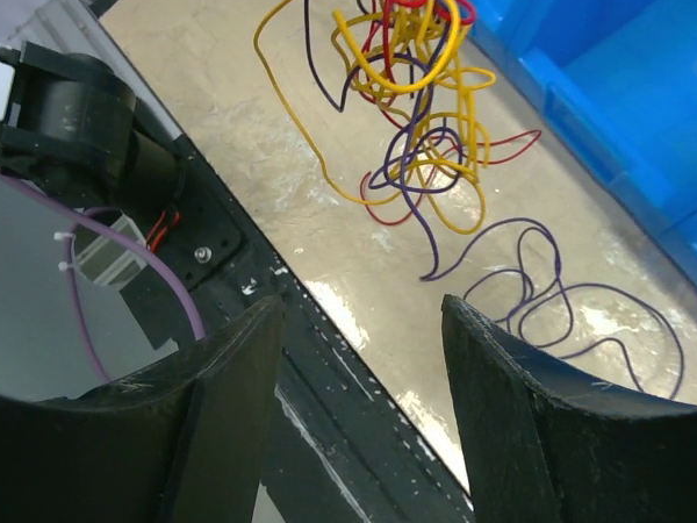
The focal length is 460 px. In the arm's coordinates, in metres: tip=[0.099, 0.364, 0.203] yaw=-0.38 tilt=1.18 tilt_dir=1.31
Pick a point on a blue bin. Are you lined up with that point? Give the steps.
Blue bin: at (615, 49)
Where the gripper would land if it went straight down: (433, 349)
Error right in the picture ~ 0.143 m
Error up in the picture ~ 0.211 m
Picture right, in the arm's axes = (cos(yaw), sin(yaw)) = (cos(-0.38), sin(-0.38)) = (0.929, -0.371)
Picture up, in the arm's axes = (-sin(yaw), cos(yaw)) = (0.371, 0.929)
Move = error right * picture right + error up * picture up = 0.143 * (0.929, -0.371) + 0.211 * (0.371, 0.929) = (0.211, 0.143) m
Target = tip + move = (0.099, 0.364) + (0.211, 0.143) = (0.310, 0.507) m
Length of the move = sqrt(0.211**2 + 0.143**2) = 0.255 m
Lined up (within 0.02 m)? 0.255 >= 0.02, so no
